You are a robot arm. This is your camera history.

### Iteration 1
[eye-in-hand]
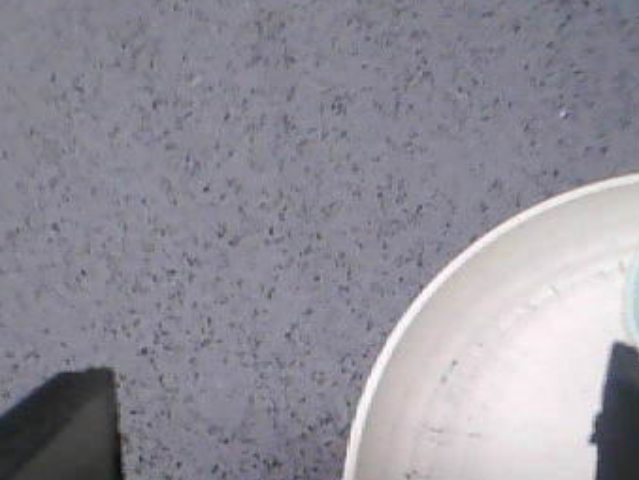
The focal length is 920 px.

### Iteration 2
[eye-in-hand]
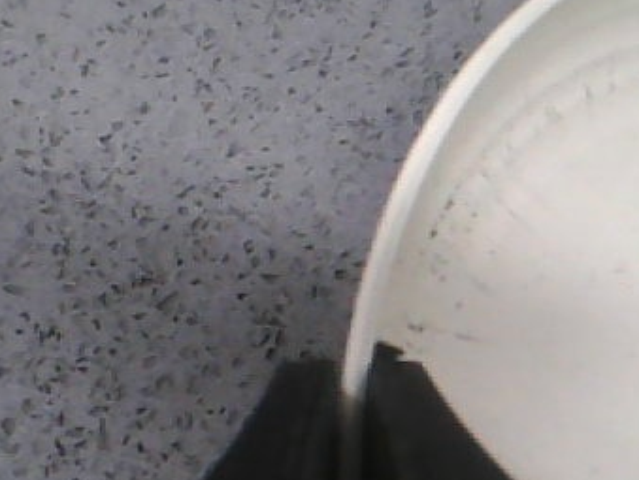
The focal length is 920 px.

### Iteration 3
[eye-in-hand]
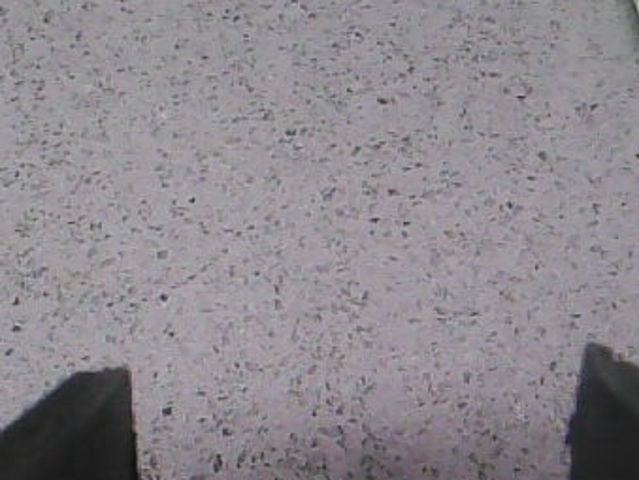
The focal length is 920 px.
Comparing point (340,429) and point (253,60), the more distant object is point (253,60).
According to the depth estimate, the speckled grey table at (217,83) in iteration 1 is 36.3 centimeters from the camera.
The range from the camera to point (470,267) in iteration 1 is 27.2 centimeters.
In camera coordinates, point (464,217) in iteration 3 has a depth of 27.3 centimeters.
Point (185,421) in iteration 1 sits 29.1 centimeters from the camera.
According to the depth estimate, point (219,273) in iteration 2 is 19.0 centimeters from the camera.
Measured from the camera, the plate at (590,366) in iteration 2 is 16.2 centimeters away.
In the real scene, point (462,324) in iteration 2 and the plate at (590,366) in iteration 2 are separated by 2.8 centimeters, point to point.
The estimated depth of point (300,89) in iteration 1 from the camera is 35.3 centimeters.
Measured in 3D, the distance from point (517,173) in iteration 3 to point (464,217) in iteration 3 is 2.3 centimeters.
